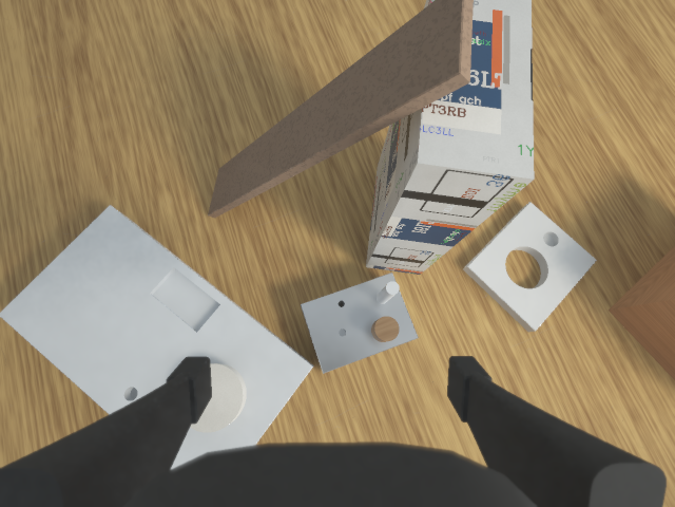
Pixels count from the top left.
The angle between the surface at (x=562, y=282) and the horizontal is 0 degrees.
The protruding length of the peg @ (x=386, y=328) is 18mm.
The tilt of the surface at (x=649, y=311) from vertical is 0 degrees.
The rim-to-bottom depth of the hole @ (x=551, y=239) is 6mm.
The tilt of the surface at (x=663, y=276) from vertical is 0 degrees.
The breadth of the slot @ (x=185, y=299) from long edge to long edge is 25mm.
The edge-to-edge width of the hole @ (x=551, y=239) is 13mm.
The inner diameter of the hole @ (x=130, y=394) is 9mm.
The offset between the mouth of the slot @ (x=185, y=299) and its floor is 5mm.
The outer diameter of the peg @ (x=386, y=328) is 17mm.
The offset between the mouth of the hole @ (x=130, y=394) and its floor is 9mm.
